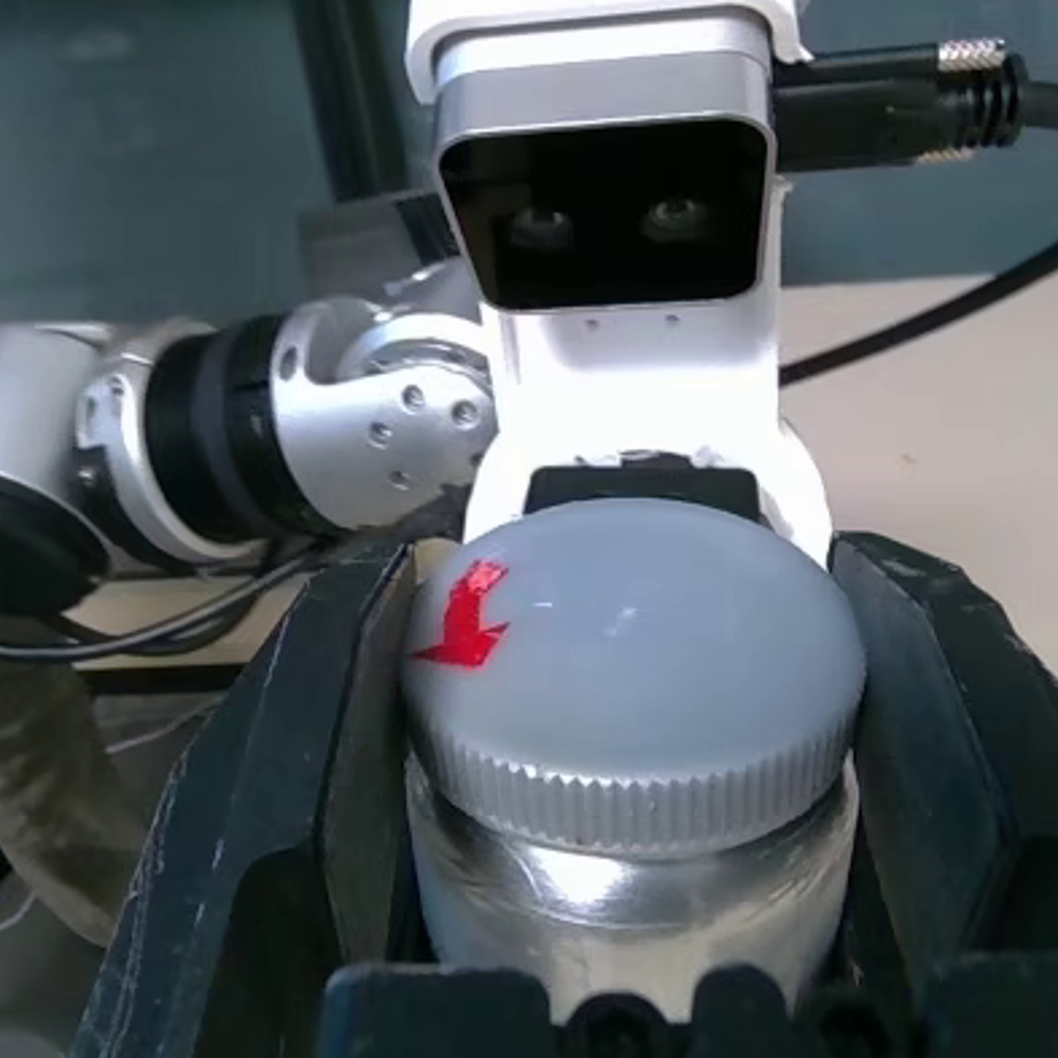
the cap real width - 4.9 cm.
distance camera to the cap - 11.4 cm.
